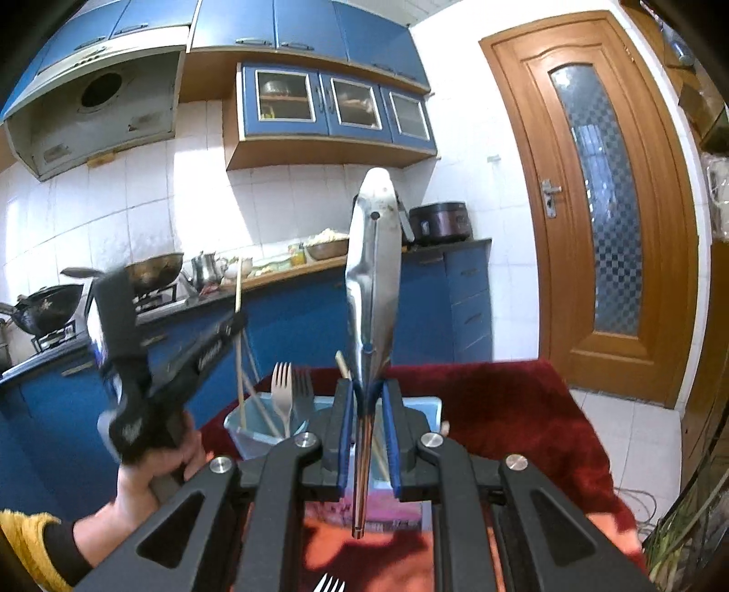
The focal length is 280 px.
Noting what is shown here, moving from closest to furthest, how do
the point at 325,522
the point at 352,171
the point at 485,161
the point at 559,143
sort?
the point at 325,522
the point at 559,143
the point at 485,161
the point at 352,171

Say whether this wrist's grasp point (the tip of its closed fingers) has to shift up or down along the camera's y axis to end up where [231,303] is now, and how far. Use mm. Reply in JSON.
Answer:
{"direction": "up", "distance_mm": 69}

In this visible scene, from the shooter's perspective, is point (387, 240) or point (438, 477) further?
point (387, 240)

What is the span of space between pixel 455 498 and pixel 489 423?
29.8 centimetres

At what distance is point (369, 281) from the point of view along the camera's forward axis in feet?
0.405

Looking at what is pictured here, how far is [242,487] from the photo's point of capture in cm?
6.4

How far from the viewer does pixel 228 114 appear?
2.805 ft

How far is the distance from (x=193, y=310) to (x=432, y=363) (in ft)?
3.059

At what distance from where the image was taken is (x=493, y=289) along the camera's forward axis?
141.2 centimetres

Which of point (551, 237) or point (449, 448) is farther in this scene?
point (551, 237)

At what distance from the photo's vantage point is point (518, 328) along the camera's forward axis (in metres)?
1.352

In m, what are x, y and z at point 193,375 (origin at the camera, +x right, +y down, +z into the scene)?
(-0.108, 0.037, 0.149)

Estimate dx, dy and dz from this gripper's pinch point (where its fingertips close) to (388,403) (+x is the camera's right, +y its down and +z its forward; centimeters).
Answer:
(0.8, -0.3, -2.6)

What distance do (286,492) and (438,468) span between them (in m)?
0.043

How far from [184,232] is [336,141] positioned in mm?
748

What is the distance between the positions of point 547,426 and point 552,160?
125.2 centimetres

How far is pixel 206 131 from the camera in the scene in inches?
36.33

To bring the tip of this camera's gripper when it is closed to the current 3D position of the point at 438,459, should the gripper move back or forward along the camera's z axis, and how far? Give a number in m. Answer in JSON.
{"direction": "back", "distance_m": 0.057}

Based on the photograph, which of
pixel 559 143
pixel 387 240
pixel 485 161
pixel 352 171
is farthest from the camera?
pixel 352 171

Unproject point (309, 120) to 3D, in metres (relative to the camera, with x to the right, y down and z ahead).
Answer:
(-0.225, -0.787, 0.909)

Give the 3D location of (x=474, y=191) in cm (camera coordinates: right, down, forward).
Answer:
(58.5, -66.8, 131.5)

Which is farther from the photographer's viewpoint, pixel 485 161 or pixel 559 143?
pixel 485 161

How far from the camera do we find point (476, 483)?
6.1 centimetres

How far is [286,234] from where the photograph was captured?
1.237 meters

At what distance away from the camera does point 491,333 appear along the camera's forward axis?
1.471 metres

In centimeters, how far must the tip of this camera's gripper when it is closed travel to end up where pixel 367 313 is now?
3.8

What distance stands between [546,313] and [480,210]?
2.092 feet
